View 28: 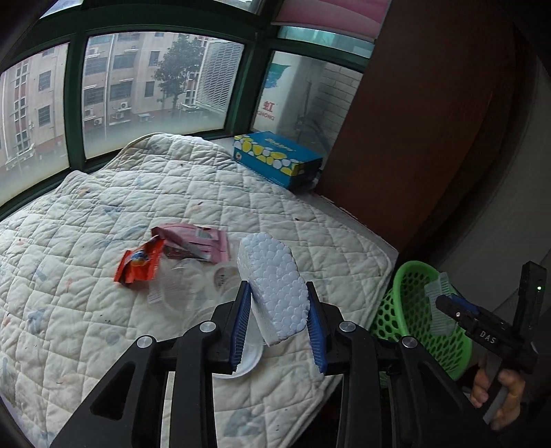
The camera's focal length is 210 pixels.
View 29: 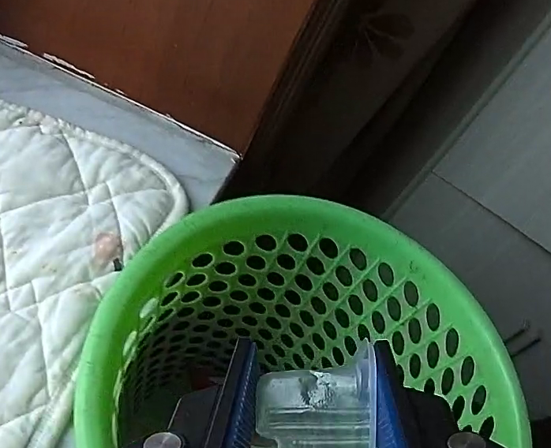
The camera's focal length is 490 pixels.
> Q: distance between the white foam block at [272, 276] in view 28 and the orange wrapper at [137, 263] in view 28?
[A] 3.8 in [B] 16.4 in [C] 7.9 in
C
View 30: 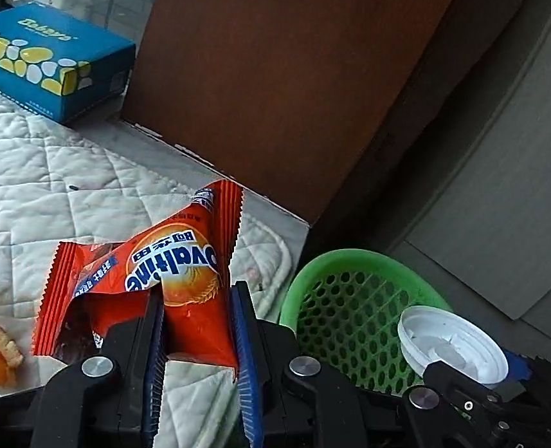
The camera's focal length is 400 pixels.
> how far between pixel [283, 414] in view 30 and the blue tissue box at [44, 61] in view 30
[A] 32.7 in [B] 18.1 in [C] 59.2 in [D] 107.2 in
B
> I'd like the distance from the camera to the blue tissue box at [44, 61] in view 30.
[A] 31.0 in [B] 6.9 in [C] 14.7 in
C
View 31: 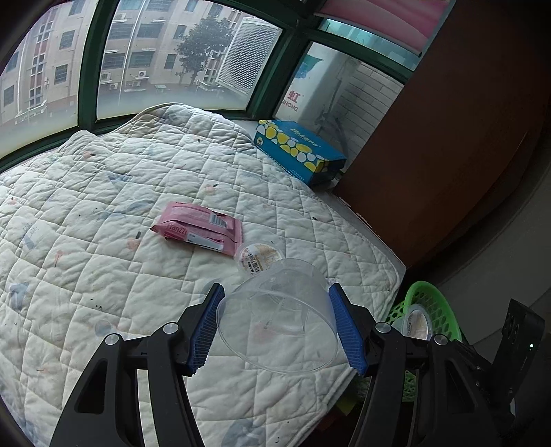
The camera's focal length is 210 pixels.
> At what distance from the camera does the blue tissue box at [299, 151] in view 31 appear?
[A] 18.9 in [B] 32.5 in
A
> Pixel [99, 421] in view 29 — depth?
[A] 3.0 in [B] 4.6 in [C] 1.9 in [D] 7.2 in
D
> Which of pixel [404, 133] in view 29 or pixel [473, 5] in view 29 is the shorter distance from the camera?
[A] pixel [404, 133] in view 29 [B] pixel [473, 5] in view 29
B
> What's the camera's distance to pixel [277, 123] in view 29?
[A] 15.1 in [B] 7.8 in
A
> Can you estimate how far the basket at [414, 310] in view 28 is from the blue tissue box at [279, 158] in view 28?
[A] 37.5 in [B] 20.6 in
B
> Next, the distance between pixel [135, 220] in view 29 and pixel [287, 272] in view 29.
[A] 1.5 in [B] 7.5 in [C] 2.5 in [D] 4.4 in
D
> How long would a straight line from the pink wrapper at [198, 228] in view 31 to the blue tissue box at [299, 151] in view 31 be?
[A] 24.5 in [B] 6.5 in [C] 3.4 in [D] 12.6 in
D
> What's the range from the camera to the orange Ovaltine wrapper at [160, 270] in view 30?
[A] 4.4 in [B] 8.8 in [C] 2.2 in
A
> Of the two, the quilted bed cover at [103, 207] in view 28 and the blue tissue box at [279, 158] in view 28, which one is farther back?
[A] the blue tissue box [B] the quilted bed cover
A
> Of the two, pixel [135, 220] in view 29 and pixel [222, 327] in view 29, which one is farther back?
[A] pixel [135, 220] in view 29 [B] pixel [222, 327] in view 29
B
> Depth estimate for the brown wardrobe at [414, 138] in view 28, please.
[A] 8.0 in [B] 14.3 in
B
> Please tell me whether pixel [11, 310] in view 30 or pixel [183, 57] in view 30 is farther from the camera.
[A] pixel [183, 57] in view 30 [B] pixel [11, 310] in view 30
A
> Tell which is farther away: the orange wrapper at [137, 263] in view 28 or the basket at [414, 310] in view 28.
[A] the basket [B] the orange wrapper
A
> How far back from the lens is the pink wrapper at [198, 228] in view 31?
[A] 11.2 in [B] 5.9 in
A
